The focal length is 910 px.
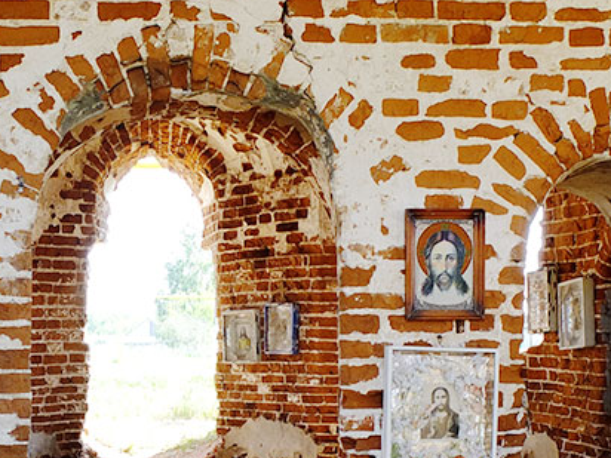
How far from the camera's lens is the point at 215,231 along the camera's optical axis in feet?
29.8

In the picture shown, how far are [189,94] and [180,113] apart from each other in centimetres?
320

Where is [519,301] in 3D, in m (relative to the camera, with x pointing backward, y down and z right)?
(-4.29, 0.34, 0.96)

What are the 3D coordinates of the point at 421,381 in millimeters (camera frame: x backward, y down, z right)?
(-4147, 689, 513)

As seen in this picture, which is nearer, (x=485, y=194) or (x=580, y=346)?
(x=485, y=194)

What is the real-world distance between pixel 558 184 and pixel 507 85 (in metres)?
0.68

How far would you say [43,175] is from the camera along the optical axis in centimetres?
413

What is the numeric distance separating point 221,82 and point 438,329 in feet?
4.91

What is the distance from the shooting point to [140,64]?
165 inches

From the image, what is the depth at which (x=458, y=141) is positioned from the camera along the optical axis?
431cm

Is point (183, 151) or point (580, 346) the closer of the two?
point (580, 346)

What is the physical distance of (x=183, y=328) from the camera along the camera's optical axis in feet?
100

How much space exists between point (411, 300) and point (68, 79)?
1821 mm

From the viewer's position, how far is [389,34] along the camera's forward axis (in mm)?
4311

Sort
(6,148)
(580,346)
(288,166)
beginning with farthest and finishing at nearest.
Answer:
1. (288,166)
2. (580,346)
3. (6,148)

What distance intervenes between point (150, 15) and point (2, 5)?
66 cm

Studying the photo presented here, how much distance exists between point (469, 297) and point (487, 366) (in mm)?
325

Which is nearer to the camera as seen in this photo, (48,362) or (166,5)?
(166,5)

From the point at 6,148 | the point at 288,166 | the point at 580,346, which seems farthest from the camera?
the point at 288,166

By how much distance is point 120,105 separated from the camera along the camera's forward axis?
436 cm

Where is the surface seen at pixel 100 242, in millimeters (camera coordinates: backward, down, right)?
(-8912, 128, -2037)

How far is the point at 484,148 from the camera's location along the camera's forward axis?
170 inches

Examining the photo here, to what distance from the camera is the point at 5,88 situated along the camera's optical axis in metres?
4.00
